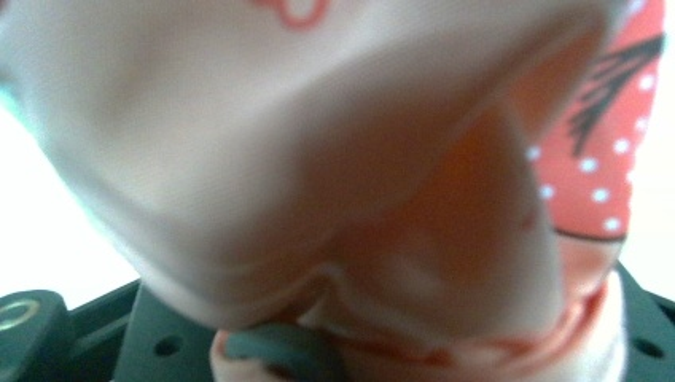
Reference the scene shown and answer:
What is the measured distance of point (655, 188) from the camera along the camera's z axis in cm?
21.1

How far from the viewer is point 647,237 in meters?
0.203

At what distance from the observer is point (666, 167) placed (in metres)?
0.214
